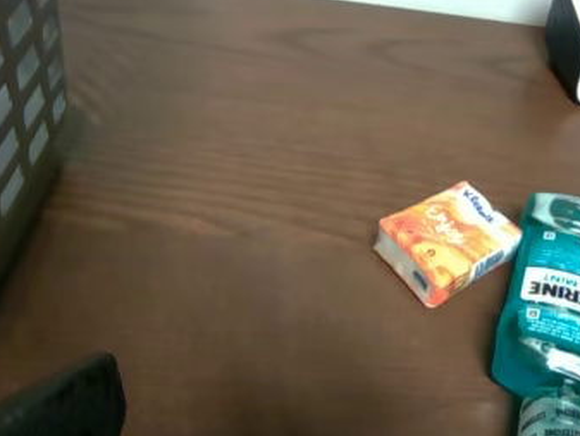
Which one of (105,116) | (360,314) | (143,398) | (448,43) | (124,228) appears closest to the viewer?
(143,398)

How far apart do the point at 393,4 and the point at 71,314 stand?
1.480 ft

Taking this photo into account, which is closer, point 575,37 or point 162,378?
point 162,378

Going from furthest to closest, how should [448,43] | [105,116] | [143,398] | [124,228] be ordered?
[448,43] > [105,116] > [124,228] > [143,398]

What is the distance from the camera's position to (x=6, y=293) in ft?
1.01

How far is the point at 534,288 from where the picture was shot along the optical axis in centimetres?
27.4

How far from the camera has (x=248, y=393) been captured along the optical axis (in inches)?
10.64

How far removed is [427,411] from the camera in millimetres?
264

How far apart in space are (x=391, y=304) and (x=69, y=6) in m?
0.41

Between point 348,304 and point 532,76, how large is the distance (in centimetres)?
32.6

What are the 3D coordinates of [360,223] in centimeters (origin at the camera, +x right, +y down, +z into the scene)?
(4.5, 0.3, 35.0)

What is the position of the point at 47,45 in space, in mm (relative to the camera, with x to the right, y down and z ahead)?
(-127, -92, 316)

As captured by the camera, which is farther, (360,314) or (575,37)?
(575,37)

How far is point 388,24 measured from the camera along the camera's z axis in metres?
0.55

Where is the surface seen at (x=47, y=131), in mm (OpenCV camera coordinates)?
(-136, -50, 342)

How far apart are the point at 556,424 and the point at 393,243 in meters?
0.12

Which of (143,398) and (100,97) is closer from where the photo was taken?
(143,398)

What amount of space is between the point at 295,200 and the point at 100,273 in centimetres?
11.8

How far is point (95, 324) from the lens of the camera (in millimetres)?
296

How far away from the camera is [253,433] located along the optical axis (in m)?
0.26

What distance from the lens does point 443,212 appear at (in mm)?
318

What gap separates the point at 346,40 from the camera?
51.8 cm

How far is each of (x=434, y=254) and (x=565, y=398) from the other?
0.10 metres
